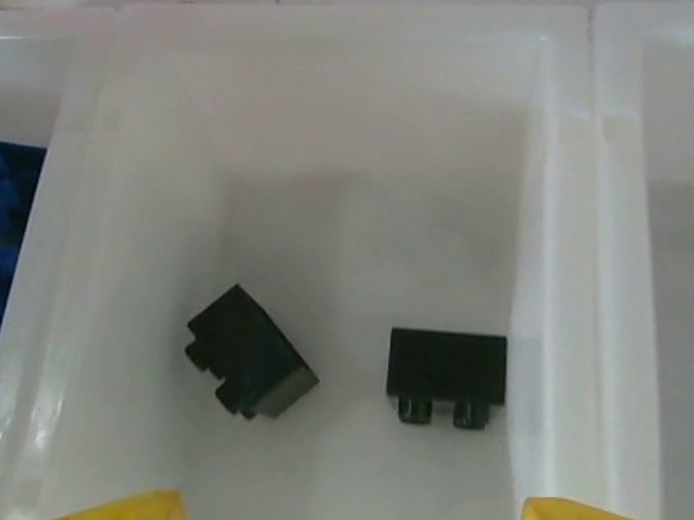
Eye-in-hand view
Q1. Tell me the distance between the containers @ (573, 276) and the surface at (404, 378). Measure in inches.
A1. Roughly 2.4 inches

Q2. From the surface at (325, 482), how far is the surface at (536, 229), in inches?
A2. Roughly 4.0 inches

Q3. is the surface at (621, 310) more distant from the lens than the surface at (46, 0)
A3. No

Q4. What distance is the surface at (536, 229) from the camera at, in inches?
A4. Roughly 6.7 inches

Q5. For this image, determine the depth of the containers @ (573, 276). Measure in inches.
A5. Roughly 5.8 inches

